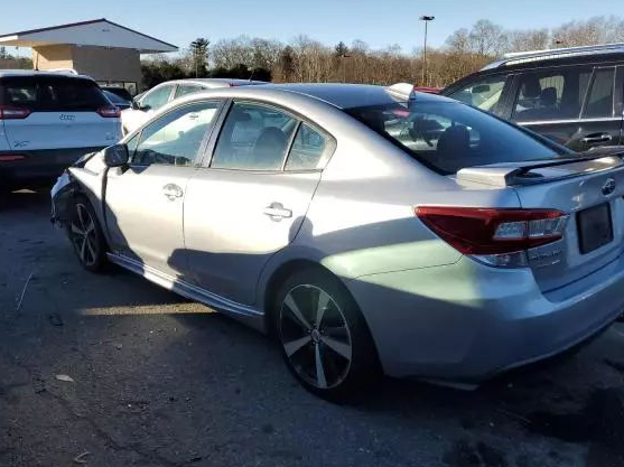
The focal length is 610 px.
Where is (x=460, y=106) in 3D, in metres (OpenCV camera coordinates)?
(0.95, -0.81, 3.88)

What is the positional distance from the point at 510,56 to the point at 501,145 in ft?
10.8

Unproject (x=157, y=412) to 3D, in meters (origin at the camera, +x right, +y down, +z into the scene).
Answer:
(-0.79, 0.91, 3.12)

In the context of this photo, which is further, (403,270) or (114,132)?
(114,132)

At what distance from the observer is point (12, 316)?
4.40m

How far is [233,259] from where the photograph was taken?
11.5 ft

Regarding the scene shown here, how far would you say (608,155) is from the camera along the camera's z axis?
320 cm

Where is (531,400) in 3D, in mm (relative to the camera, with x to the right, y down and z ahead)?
(1157, 879, 3186)

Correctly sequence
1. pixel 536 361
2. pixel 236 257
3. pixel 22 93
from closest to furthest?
pixel 536 361 → pixel 236 257 → pixel 22 93

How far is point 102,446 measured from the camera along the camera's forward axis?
283cm

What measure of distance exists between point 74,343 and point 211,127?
5.37 feet

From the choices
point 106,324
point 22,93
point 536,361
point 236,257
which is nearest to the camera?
point 536,361

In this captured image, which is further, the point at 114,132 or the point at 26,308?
the point at 114,132

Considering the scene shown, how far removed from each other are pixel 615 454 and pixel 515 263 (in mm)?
1022

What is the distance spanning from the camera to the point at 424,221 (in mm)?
2604

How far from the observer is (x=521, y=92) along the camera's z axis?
18.9 ft

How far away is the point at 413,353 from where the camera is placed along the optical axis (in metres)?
2.71

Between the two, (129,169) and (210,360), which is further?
(129,169)

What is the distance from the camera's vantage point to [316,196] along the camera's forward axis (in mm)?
3055

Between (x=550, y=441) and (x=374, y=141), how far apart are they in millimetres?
1641

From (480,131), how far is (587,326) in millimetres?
1275

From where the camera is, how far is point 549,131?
18.0 feet

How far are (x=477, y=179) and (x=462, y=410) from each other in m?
1.25
